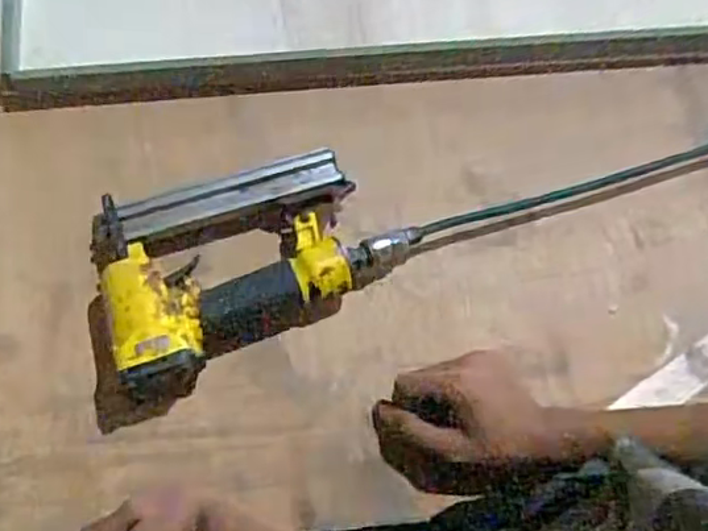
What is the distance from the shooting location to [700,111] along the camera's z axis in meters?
0.796

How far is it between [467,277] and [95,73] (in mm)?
378

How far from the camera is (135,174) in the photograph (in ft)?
2.110

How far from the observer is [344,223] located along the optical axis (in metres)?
0.649

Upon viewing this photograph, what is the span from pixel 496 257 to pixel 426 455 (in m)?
0.189

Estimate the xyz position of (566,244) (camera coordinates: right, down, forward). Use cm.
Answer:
(18.2, -1.9, 68.0)

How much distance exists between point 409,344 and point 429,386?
2.67 inches

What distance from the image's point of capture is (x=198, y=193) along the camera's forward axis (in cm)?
61.0

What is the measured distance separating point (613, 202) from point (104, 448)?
484mm

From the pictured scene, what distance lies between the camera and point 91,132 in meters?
0.642

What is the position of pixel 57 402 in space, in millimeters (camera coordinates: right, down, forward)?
(-235, 109, 562)

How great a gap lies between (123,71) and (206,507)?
390 millimetres

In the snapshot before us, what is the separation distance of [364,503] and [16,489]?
0.862 feet

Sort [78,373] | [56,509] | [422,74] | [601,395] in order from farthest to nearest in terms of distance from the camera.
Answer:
[422,74] → [601,395] → [78,373] → [56,509]

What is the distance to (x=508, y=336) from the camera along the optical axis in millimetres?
646

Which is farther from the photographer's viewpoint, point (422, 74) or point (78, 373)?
point (422, 74)

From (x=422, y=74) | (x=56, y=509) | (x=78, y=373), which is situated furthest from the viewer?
(x=422, y=74)

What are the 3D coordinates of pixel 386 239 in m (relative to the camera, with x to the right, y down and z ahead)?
(0.025, -0.022, 0.615)

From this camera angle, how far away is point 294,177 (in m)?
0.628

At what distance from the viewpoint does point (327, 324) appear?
616mm

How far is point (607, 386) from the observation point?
639 millimetres

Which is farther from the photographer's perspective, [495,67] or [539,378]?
[495,67]

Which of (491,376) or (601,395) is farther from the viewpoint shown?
(601,395)
